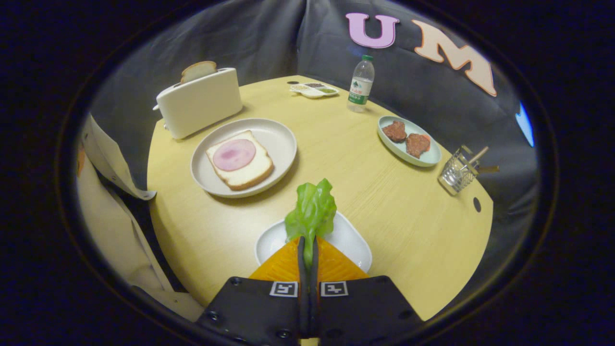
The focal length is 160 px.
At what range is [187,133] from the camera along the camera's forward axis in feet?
0.99

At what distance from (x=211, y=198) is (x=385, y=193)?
31.0 centimetres

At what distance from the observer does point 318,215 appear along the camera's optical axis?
142 mm

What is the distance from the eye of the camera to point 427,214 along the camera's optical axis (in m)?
0.24

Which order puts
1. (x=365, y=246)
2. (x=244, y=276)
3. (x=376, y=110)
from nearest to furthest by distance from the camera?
1. (x=244, y=276)
2. (x=365, y=246)
3. (x=376, y=110)

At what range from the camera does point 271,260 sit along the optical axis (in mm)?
99

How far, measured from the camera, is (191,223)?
0.20m

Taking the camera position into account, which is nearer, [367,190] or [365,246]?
[365,246]

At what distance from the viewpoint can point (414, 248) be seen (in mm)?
200

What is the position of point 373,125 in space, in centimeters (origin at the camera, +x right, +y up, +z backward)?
(18.0, 18.1, -41.0)

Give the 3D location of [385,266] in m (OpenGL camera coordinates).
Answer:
(0.110, -0.152, -0.183)

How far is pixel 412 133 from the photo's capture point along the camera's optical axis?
0.36m

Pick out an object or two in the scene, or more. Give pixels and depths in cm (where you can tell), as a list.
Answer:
- pale oval dish (430, 156): 33.4 cm
- water bottle (361, 84)
- white tray (353, 245): 20.3 cm
- white toaster (199, 101): 25.9 cm
- small divided dish (314, 90): 50.1 cm
- round plate (278, 139): 31.5 cm

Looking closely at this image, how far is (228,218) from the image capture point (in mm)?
214

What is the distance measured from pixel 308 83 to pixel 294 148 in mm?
492

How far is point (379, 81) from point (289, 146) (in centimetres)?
56.6

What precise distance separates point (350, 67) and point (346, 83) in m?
0.10
